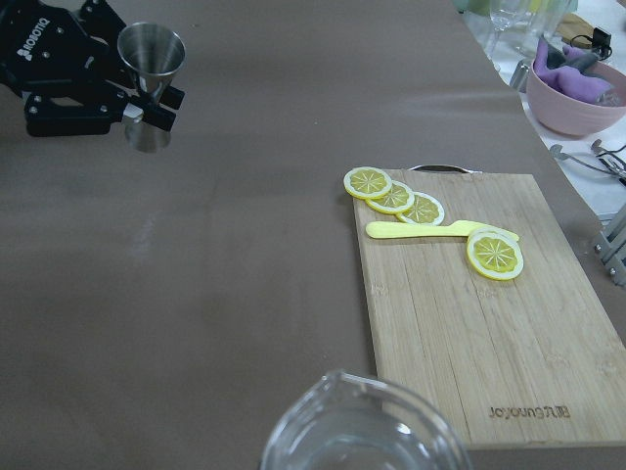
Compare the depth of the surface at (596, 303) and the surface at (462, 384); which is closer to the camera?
surface at (462, 384)
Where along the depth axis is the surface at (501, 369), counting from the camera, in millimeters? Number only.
400
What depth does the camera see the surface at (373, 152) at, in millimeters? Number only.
620
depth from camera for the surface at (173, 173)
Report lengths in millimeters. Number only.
556
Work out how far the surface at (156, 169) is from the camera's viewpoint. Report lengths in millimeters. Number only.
557
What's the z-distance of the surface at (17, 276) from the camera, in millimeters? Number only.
438
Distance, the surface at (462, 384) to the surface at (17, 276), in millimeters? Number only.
427
